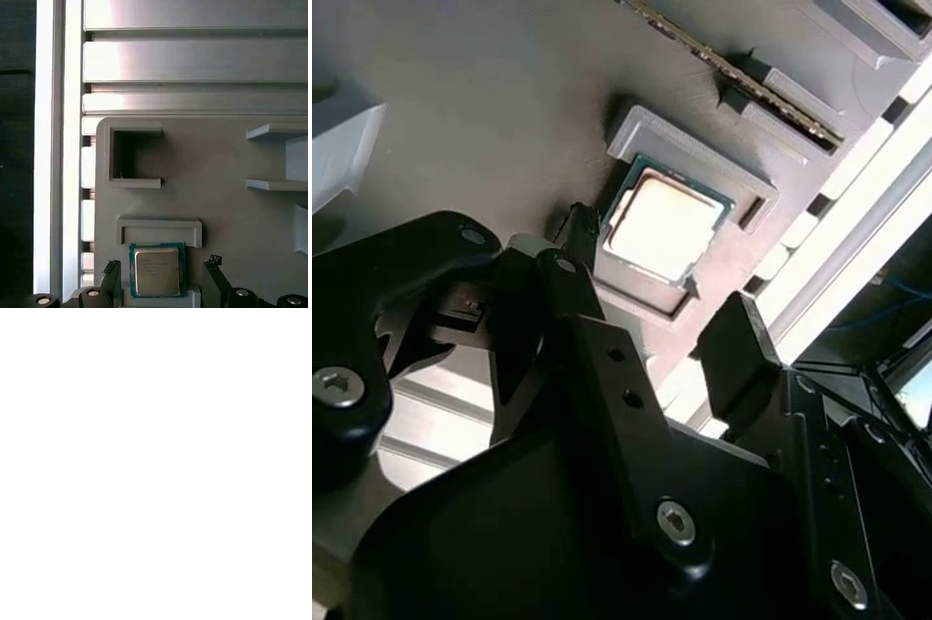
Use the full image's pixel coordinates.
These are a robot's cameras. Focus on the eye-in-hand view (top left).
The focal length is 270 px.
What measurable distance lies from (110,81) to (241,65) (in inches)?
3.88

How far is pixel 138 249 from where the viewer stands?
0.182 meters

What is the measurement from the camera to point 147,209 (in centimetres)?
19.6

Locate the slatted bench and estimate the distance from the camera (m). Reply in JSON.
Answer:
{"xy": [222, 61], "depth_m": 0.206}

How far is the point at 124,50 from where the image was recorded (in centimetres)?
20.8

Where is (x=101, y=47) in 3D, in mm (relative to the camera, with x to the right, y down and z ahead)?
(-40, -81, 209)

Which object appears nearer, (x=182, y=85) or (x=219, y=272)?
(x=219, y=272)

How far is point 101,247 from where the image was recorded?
0.196 m

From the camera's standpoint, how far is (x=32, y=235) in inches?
41.50

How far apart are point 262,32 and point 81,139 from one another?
0.518 feet

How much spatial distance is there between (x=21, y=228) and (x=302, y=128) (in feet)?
3.708

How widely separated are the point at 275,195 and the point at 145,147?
9.8 cm

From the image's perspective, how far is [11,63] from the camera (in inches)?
43.24

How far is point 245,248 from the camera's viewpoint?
0.193 metres

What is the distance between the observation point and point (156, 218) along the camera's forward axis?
0.196 metres

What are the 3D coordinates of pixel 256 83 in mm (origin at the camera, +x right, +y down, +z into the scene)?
(76, -52, 206)

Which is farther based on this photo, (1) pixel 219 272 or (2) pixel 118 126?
(2) pixel 118 126

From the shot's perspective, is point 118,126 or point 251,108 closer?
point 118,126
